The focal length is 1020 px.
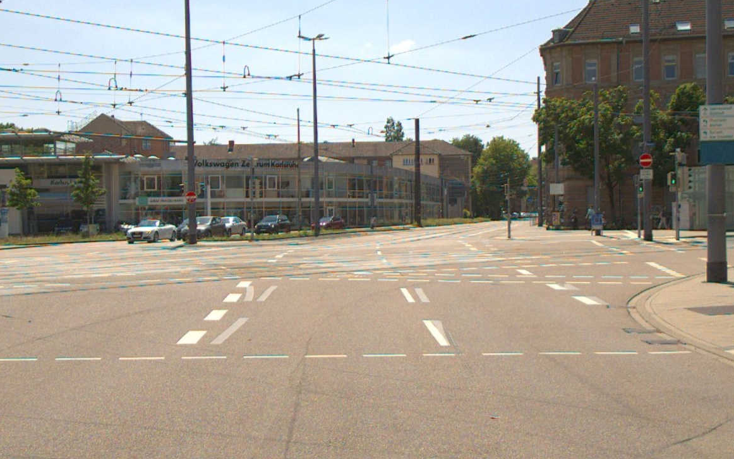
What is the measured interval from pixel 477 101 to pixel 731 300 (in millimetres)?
21910

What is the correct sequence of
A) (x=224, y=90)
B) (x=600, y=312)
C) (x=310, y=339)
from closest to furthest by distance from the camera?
(x=310, y=339), (x=600, y=312), (x=224, y=90)

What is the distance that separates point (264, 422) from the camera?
7.84 meters

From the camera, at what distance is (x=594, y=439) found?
289 inches

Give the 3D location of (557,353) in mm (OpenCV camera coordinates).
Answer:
(2218, 1385, 12023)

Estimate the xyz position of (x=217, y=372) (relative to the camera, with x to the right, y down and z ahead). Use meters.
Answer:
(-1.52, 1.39, 10.35)

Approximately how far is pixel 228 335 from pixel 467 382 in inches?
188

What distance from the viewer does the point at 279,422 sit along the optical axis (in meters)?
7.86

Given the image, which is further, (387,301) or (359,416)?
(387,301)

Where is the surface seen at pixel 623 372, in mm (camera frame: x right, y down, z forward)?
(2631, 1399, 10577)

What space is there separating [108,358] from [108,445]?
4.63 meters

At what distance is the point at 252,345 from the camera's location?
41.4ft

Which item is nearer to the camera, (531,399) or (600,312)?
(531,399)

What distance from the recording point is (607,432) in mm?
7536

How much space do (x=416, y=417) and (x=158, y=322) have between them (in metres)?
7.99

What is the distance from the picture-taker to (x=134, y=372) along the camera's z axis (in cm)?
1043

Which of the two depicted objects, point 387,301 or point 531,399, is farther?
point 387,301

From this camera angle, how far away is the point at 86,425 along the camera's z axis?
763 cm

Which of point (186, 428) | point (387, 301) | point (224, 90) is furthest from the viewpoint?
point (224, 90)

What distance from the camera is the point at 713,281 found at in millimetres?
22787

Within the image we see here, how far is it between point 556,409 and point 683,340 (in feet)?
18.6

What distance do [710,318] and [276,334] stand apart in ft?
22.2

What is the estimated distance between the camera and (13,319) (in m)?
15.4
